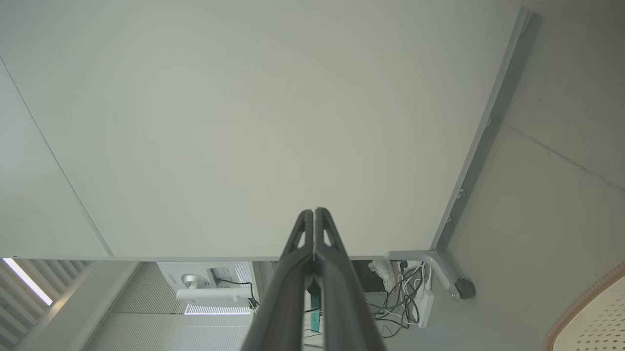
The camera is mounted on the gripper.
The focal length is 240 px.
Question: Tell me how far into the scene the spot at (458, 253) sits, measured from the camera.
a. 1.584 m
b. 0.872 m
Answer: b

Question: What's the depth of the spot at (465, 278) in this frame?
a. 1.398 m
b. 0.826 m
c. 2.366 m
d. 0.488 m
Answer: b

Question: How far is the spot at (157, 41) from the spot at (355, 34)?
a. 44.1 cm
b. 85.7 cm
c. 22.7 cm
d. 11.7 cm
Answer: a

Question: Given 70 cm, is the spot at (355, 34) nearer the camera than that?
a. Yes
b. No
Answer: a

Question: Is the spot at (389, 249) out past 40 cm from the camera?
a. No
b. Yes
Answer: b

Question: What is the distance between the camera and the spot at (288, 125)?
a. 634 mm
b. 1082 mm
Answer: a

